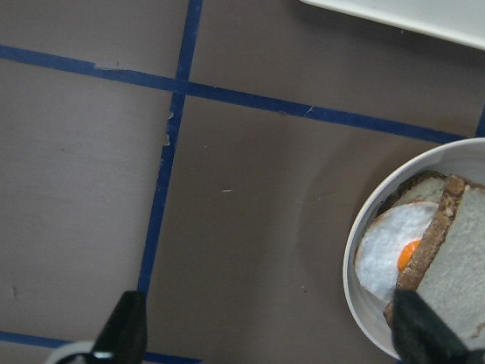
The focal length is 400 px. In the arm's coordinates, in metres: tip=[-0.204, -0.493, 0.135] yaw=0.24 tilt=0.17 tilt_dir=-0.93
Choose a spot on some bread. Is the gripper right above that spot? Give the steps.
Bread: at (460, 265)
Going straight down, the gripper lands at: (237, 182)
Gap right in the image ≈ 0.161 m
Gap up in the image ≈ -0.059 m
Image right, in the arm's axes = (cos(yaw), sin(yaw)) = (cos(0.24), sin(0.24)) = (0.971, 0.238)
Image up, in the arm's axes = (-sin(yaw), cos(yaw)) = (-0.238, 0.971)
Move = gap right * image right + gap up * image up = 0.161 * (0.971, 0.238) + (-0.059) * (-0.238, 0.971) = (0.170, -0.019) m
Goal = tip + move = (-0.204, -0.493) + (0.170, -0.019) = (-0.034, -0.512) m
Length of the move = sqrt(0.170^2 + (-0.019)^2) = 0.171 m
Lined up (within 0.02 m)? 0.171 >= 0.02, so no
